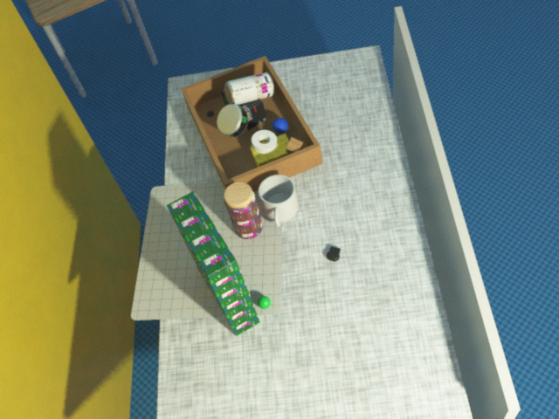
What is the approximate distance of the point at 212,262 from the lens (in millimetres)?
1197

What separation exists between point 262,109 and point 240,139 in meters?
0.10

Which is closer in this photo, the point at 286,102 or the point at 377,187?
the point at 377,187

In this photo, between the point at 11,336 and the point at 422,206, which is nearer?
the point at 11,336

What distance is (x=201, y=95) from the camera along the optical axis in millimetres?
1815

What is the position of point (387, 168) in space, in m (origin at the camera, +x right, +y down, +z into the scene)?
(0.277, -0.104, 1.623)

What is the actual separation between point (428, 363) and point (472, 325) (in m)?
0.13

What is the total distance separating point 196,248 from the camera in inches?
48.02

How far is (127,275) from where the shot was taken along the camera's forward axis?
232.2 cm

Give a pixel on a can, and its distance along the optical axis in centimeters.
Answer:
[249,88], 168.3 centimeters

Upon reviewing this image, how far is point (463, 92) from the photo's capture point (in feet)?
9.00

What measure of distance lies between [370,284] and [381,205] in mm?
219

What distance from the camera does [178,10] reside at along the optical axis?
3.33 metres

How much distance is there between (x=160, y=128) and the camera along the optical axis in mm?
2862

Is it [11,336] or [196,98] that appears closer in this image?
[11,336]

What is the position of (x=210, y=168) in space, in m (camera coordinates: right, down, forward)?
(-0.187, -0.109, 1.701)

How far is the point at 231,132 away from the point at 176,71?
1518mm

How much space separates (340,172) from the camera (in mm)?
1637
